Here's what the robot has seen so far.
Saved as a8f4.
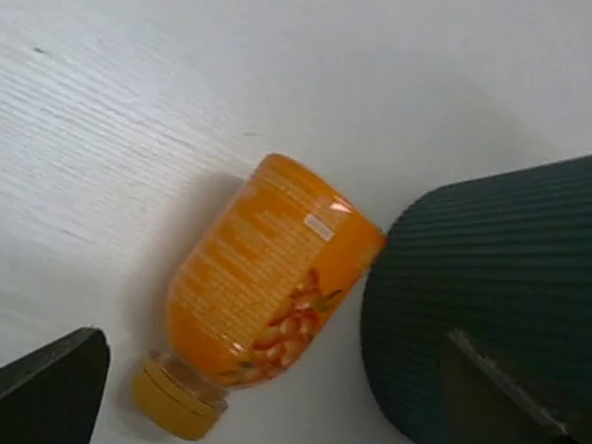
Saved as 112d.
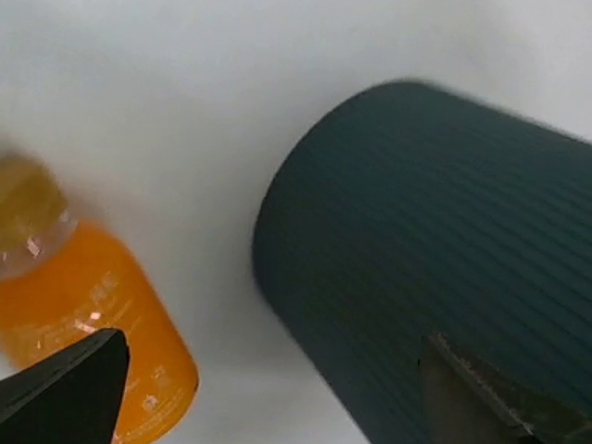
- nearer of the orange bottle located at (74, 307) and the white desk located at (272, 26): orange bottle
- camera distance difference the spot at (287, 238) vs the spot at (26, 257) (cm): 9
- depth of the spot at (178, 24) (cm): 24
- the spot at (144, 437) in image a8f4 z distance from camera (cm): 26
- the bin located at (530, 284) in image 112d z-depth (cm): 21
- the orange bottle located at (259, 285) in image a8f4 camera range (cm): 22
